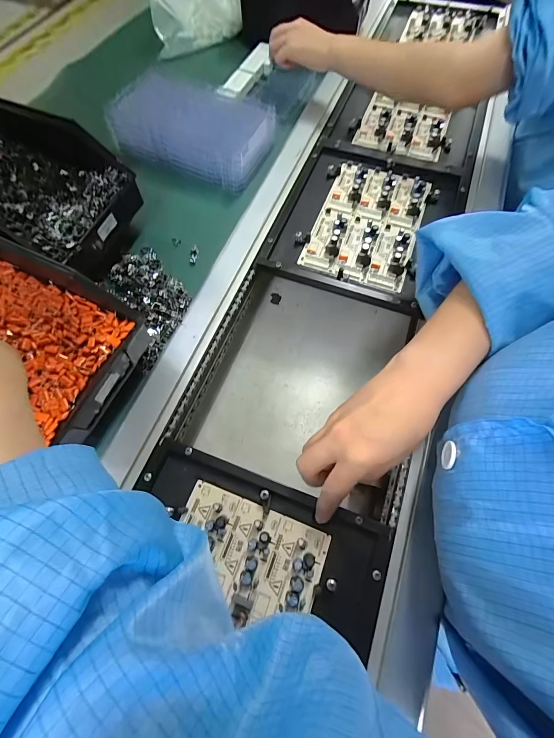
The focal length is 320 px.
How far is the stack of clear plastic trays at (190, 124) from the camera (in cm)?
48.7
